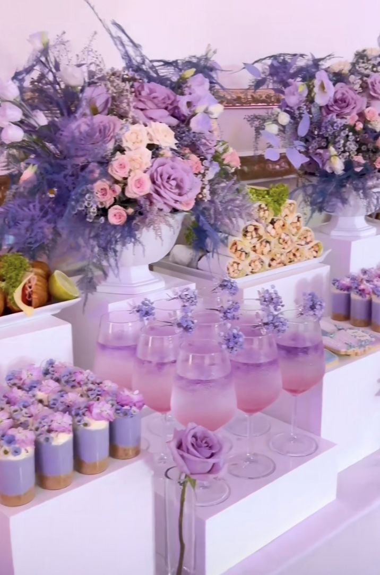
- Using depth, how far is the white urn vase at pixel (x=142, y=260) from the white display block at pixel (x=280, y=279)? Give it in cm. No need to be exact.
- 30cm.
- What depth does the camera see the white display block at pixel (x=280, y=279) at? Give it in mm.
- 1839mm.
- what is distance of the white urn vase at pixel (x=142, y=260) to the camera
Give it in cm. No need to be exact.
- 167cm.
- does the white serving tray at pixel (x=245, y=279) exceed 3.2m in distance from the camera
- No.
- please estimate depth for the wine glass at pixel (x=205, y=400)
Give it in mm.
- 1359mm.
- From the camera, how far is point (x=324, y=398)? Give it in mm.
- 1602mm.
